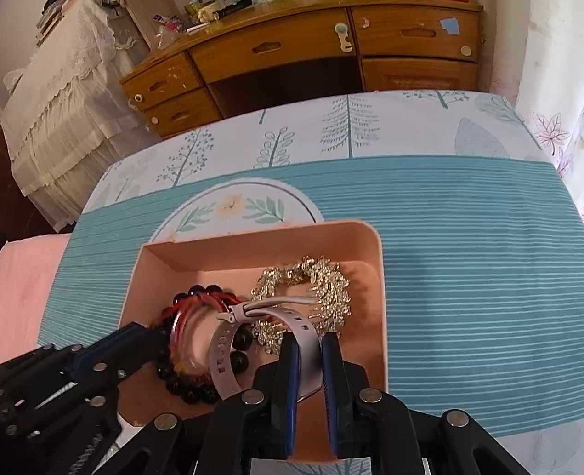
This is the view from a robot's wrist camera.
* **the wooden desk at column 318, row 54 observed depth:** 26.4 inches
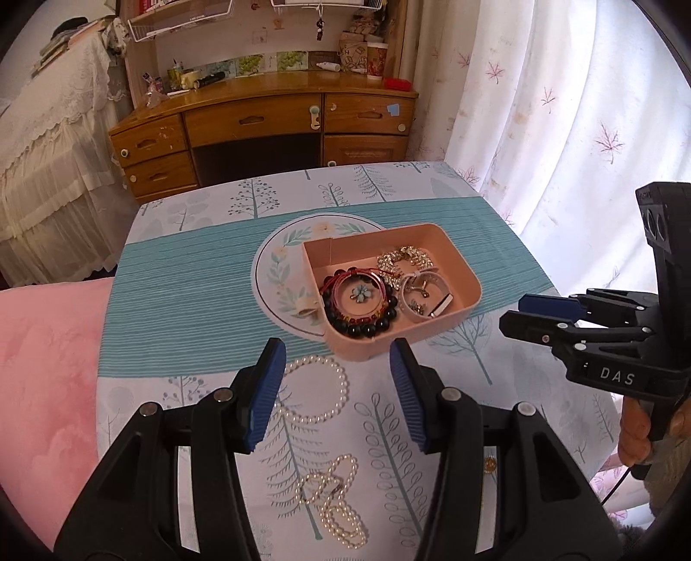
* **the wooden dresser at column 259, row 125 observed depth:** 31.3 inches
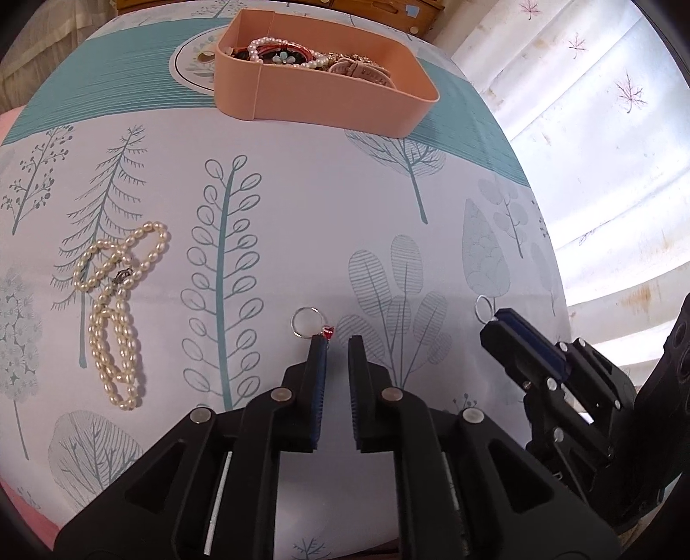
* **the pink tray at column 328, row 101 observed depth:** 6.1 inches
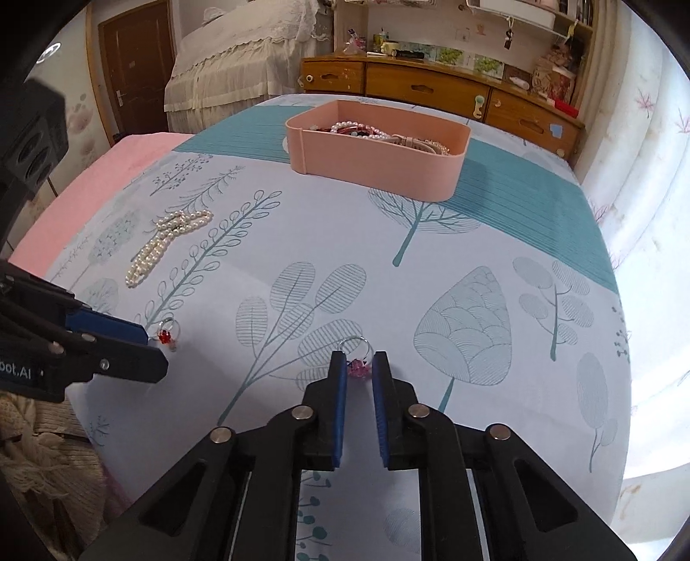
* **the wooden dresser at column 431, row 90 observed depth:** 28.3 inches
